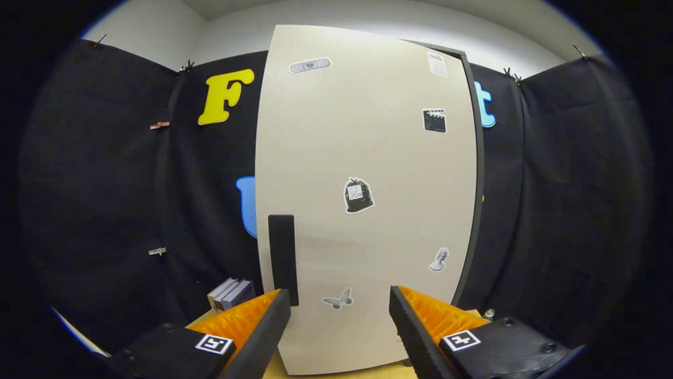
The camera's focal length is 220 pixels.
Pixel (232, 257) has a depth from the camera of 80.8 centimeters.
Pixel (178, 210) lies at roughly 80.0 centimeters from the camera.
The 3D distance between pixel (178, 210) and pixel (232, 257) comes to 34.7 centimeters.
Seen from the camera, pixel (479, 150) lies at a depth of 33.0 centimeters.
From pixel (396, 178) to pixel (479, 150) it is 18.3 centimeters.
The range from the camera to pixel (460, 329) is 7.3 centimeters.
